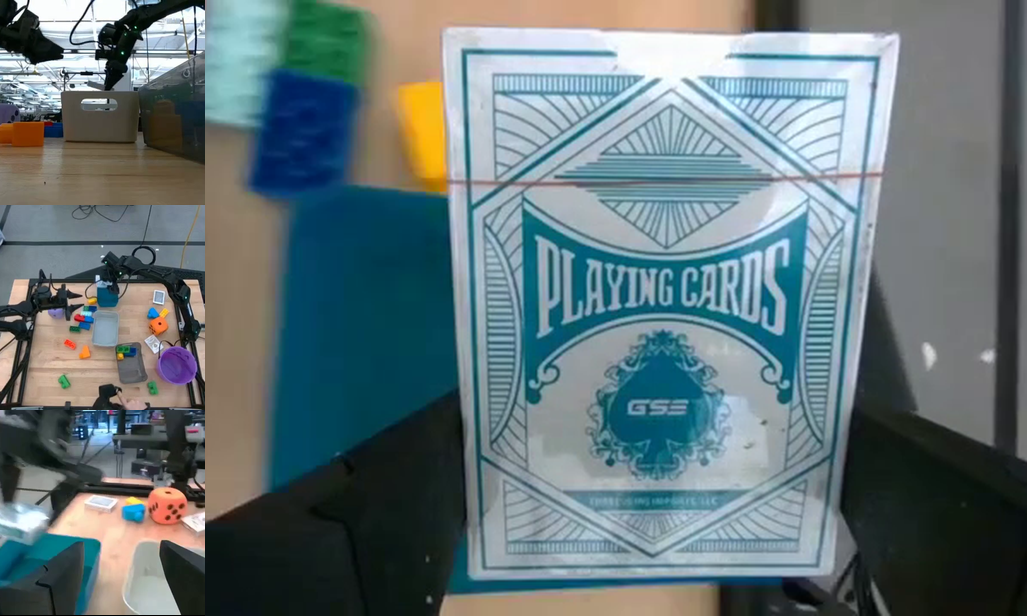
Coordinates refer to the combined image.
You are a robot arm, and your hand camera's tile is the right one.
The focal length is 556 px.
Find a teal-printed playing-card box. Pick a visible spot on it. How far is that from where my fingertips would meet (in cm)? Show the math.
Where the fingertips would meet: at (645, 405), depth: about 10.9 cm
Teal-printed playing-card box: at (668, 308), depth: about 8.7 cm
Ahead = object depth - fingertip depth = 8.7 - 10.9 = -2.2 cm
Right of the fingertips: about 0.1 cm
Down from the fingertips: about -1.9 cm
Straight-line distance = sqrt(ahead^2 + right^2 + down^2) = sqrt((-2.2)^2 + 0.1^2 + (-1.9)^2) = 2.9 cm
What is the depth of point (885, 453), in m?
0.082
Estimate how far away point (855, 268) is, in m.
0.086
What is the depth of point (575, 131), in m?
0.082
